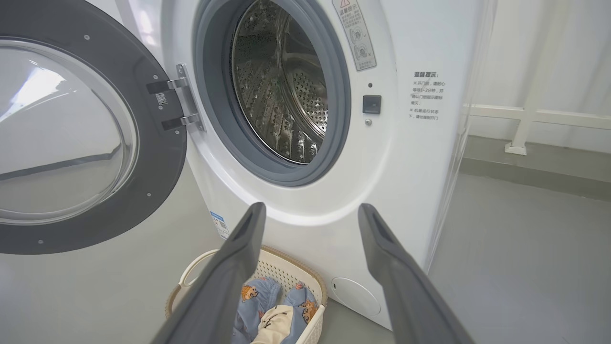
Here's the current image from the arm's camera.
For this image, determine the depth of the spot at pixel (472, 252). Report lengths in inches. 25.4
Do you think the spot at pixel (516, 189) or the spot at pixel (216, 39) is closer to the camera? spot at pixel (216, 39)
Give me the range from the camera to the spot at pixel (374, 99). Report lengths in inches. 11.0
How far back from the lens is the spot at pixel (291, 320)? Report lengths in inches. 17.8
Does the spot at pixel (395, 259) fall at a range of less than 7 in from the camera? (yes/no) Yes.
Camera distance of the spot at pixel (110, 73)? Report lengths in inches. 15.7
